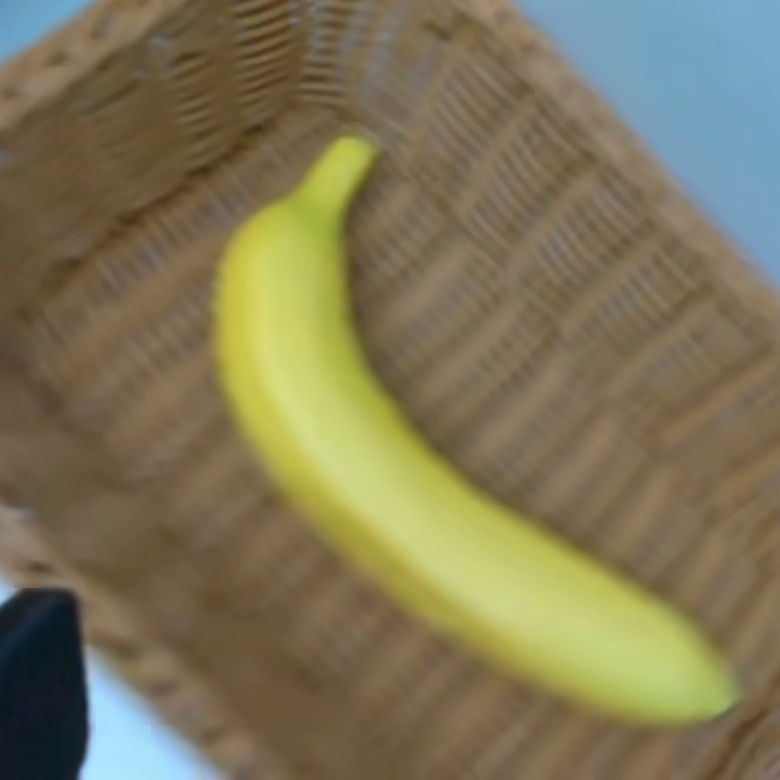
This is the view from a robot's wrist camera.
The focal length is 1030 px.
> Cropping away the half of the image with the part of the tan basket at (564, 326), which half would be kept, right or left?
left
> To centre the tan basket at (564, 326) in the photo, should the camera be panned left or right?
right
